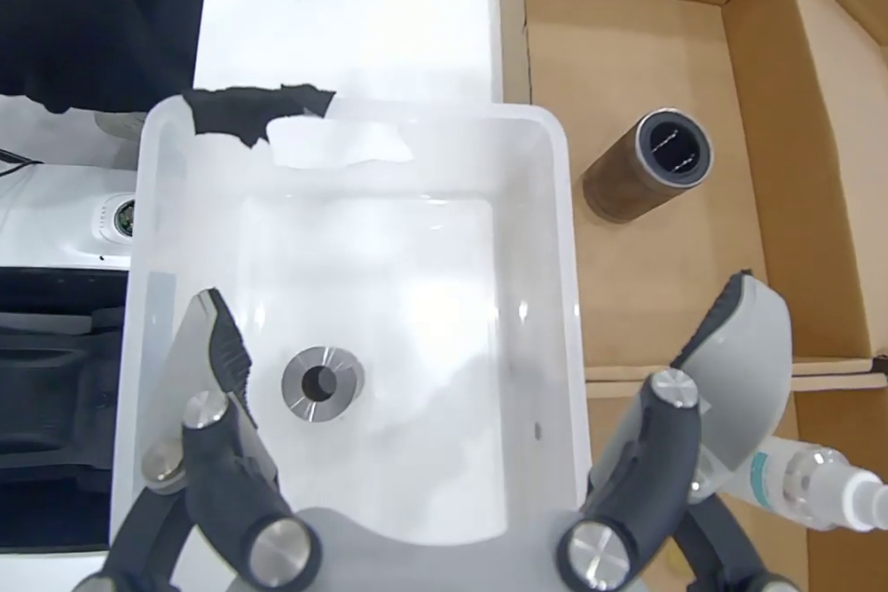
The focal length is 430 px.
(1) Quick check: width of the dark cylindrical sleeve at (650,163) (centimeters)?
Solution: 5.1 cm
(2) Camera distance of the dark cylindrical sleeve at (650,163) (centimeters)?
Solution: 24.1 cm
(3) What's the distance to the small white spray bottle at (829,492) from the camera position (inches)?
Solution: 7.0 in
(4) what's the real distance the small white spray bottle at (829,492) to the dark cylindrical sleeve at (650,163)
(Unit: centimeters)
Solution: 18.2 cm
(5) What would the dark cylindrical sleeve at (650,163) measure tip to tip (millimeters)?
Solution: 84 mm
